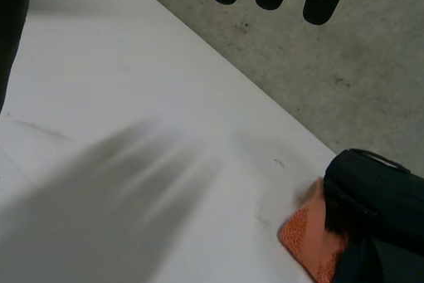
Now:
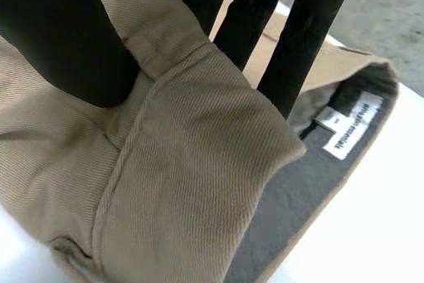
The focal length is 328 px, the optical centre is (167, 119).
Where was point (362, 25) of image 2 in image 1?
[207, 15]
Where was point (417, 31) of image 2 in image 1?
[246, 23]
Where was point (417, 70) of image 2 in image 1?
[247, 56]
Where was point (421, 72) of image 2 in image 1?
[249, 59]
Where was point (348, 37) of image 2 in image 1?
[198, 26]
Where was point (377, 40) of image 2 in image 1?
[219, 29]
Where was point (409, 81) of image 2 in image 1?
[241, 66]
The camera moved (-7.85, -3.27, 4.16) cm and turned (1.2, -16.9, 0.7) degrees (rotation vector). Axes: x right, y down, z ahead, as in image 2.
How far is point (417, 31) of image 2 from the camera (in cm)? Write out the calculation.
Match in image 1: (246, 23)
Lens distortion: too large to triangulate
Depth by eye ≈ 53.5 cm
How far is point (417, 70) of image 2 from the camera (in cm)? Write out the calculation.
Match in image 1: (247, 56)
Lens distortion: too large to triangulate
Depth by eye ≈ 54.8 cm
